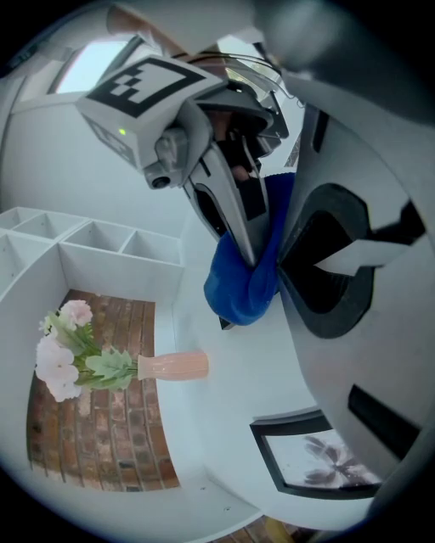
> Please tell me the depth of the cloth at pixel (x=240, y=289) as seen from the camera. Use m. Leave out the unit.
0.111
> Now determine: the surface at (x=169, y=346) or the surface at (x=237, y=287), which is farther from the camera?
surface at (x=169, y=346)
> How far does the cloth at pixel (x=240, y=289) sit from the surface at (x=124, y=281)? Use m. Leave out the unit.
0.520
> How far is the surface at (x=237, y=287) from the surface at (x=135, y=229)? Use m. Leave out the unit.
0.691
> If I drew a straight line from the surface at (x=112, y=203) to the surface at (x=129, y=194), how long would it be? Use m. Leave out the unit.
0.145
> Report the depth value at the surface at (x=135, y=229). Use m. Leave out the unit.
0.595
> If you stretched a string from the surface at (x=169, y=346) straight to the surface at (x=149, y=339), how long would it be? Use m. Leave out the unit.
0.121
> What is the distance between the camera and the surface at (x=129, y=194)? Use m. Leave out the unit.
0.729
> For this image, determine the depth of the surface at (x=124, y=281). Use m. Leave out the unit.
0.449
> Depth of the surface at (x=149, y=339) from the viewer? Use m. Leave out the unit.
0.481
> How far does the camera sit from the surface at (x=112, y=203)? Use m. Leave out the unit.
0.714
